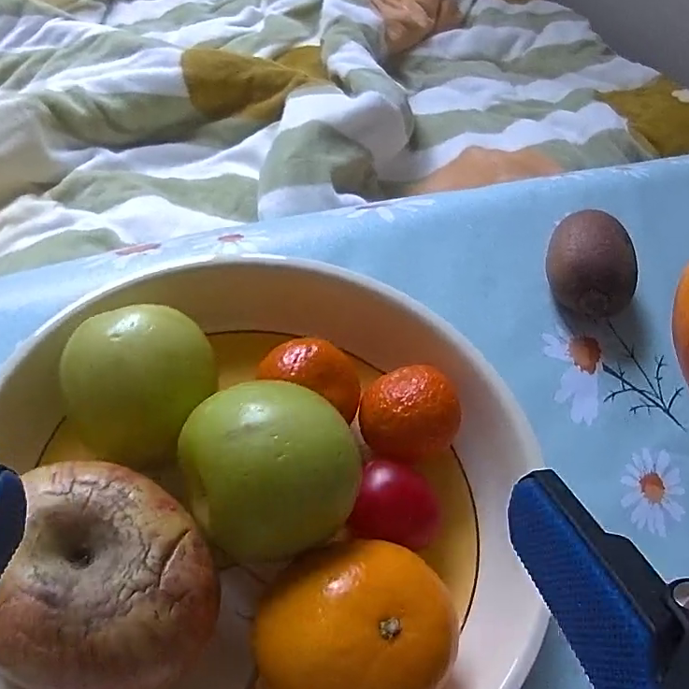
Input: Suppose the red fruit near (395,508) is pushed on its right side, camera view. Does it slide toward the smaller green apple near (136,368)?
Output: Yes.
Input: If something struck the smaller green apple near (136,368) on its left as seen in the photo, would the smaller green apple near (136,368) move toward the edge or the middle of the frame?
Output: The middle.
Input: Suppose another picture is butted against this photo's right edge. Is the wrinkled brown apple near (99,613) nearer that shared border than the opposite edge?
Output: No.
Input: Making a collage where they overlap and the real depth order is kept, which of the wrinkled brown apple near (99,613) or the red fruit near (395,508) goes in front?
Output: The wrinkled brown apple.
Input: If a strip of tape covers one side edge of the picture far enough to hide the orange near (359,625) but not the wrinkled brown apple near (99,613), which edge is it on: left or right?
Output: Right.
